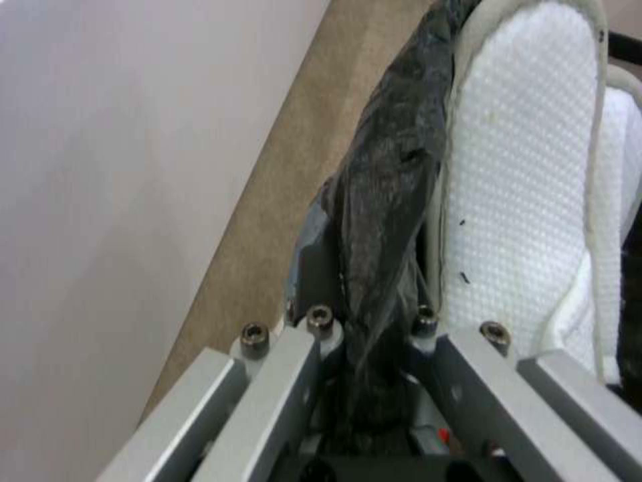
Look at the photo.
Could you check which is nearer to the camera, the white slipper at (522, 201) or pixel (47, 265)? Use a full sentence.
In this photo, of the white slipper at (522, 201) and pixel (47, 265), the one closer to the camera is the white slipper at (522, 201).

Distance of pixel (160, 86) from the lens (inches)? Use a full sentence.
From the viewpoint of this photo, pixel (160, 86) is 13.0 inches away.

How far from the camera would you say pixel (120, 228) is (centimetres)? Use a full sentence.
From the viewpoint of this photo, pixel (120, 228) is 33.5 centimetres away.

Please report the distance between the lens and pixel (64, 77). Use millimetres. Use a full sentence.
The depth of pixel (64, 77) is 229 millimetres.

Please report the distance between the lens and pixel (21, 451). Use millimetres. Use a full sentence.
Measured from the camera, pixel (21, 451) is 295 millimetres away.

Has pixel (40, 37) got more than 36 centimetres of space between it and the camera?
no

